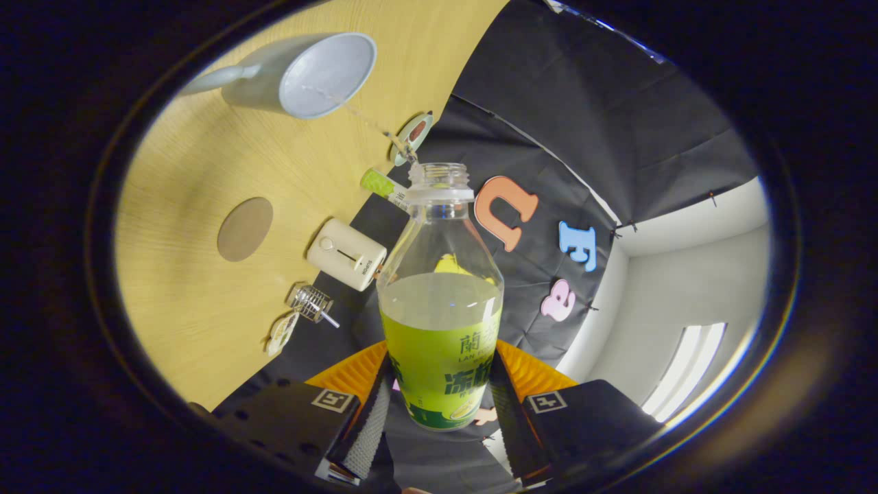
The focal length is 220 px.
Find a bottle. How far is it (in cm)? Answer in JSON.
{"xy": [440, 278], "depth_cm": 9.1}
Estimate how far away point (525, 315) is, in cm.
93.3
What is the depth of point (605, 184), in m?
0.946
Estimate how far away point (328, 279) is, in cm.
66.4
